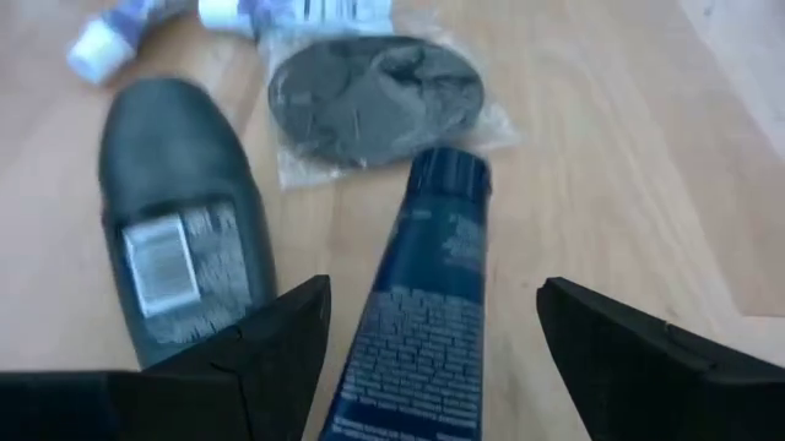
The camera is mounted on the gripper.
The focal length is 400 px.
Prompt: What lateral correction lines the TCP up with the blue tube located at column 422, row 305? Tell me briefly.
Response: It's 3 millimetres to the left.

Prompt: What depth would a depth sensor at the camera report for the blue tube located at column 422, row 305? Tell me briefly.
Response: About 109 millimetres.

